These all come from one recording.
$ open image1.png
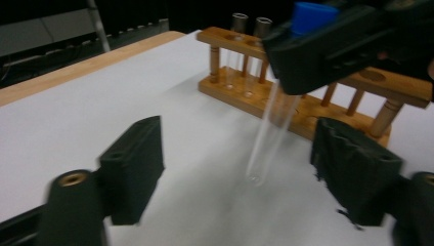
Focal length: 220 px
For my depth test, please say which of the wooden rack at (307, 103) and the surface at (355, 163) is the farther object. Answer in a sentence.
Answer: Measured from the camera, the farther of the wooden rack at (307, 103) and the surface at (355, 163) is the wooden rack at (307, 103).
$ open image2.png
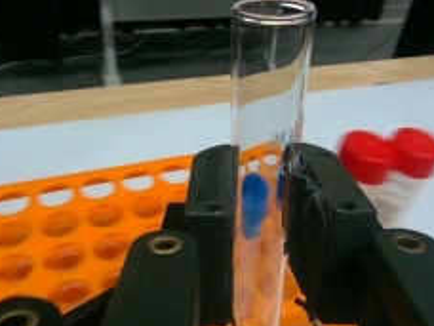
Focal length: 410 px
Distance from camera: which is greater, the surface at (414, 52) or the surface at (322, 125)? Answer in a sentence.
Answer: Of the surface at (414, 52) and the surface at (322, 125), the more remote from the camera is the surface at (414, 52).
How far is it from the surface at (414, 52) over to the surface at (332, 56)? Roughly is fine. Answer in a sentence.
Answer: The 3D distance between the surface at (414, 52) and the surface at (332, 56) comes to 67 cm.
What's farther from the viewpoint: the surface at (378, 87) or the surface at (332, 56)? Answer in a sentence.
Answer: Ranking the surface at (378, 87) and the surface at (332, 56) by depth, the farther comes out as the surface at (332, 56).
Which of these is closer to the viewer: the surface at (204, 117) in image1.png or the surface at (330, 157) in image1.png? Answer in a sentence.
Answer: The surface at (204, 117) in image1.png and the surface at (330, 157) in image1.png differ in depth, and the closer of them is the surface at (330, 157) in image1.png.
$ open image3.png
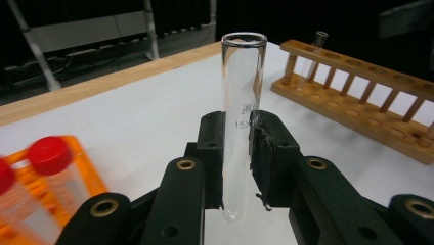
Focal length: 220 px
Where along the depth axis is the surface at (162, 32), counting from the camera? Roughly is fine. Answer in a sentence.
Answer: In camera coordinates, the surface at (162, 32) has a depth of 220 cm.
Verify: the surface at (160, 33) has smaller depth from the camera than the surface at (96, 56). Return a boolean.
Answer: False
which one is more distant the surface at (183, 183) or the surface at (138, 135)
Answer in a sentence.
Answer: As for the surface at (183, 183) and the surface at (138, 135), the farther away is the surface at (138, 135).
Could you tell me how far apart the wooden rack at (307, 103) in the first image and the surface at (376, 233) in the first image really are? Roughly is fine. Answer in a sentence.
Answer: As the crow flies, the wooden rack at (307, 103) in the first image to the surface at (376, 233) in the first image is 16 cm.
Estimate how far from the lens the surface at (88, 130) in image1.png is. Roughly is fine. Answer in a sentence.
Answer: The surface at (88, 130) in image1.png appears at a camera distance of 27 cm.
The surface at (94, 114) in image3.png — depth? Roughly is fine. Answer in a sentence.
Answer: The depth of the surface at (94, 114) in image3.png is 33 cm.
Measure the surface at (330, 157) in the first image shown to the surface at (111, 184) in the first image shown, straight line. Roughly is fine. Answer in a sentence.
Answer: The surface at (111, 184) in the first image shown lies at a distance from the surface at (330, 157) in the first image shown of about 8 cm.
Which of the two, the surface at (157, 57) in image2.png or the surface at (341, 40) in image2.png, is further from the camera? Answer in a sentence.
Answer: Of the surface at (157, 57) in image2.png and the surface at (341, 40) in image2.png, the one farther from the camera is the surface at (341, 40) in image2.png.
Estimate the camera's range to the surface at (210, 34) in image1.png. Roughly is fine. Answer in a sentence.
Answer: In camera coordinates, the surface at (210, 34) in image1.png has a depth of 27 cm.
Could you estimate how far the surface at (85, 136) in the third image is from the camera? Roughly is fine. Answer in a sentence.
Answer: The surface at (85, 136) in the third image has a depth from the camera of 29 cm.
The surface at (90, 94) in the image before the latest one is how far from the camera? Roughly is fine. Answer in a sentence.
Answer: The distance between the lens and the surface at (90, 94) in the image before the latest one is 45 cm.
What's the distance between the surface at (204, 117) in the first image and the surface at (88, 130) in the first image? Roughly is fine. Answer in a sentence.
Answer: The surface at (204, 117) in the first image and the surface at (88, 130) in the first image sit about 14 cm from each other.
